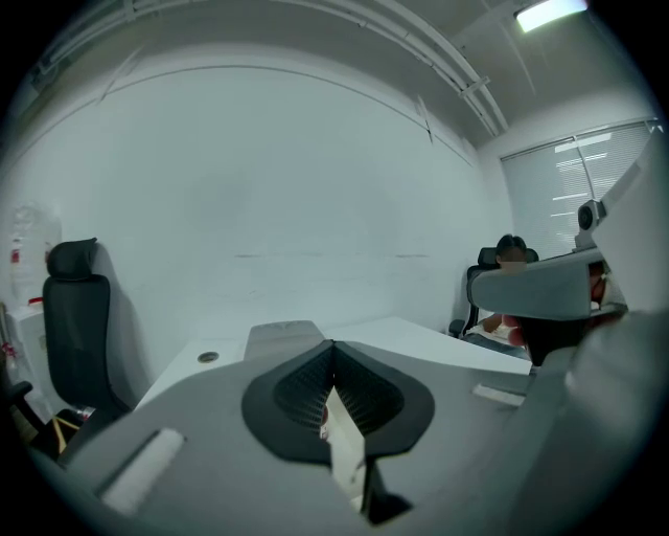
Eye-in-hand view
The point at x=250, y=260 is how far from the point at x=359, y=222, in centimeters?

48.5 centimeters

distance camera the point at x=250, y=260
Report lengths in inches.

20.9 inches

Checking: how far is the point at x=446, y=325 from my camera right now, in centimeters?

100.7 centimeters

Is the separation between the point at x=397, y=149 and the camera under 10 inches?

No

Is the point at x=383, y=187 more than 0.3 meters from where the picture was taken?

Yes

